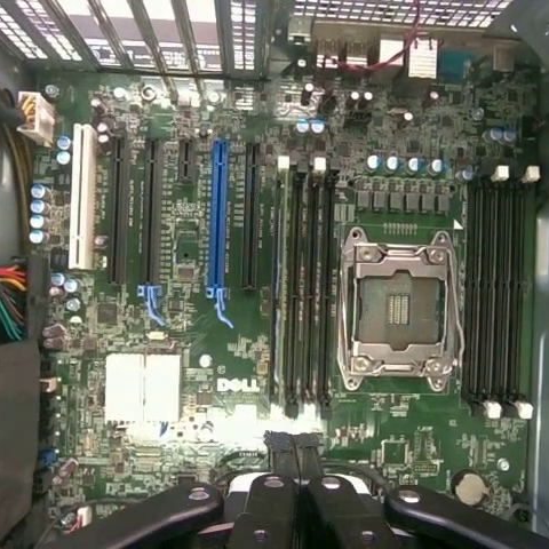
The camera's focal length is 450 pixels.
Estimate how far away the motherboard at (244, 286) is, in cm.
28.7
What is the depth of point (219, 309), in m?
0.275
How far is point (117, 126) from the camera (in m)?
0.282
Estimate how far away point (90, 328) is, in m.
0.281
